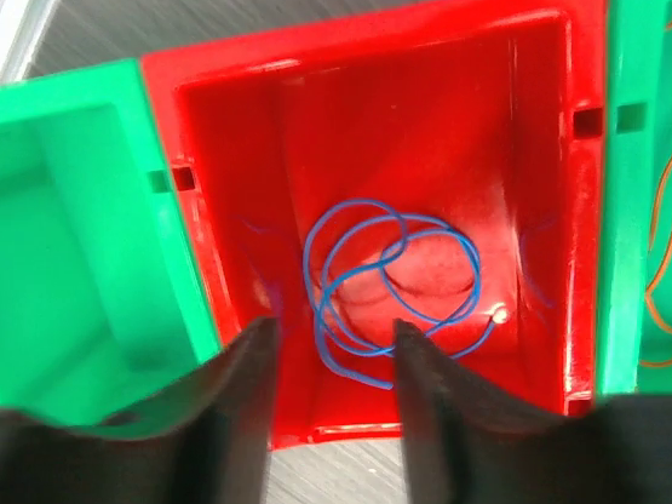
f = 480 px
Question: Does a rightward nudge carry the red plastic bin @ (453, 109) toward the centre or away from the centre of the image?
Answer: away from the centre

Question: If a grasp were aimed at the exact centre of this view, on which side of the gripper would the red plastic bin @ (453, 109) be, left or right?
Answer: right

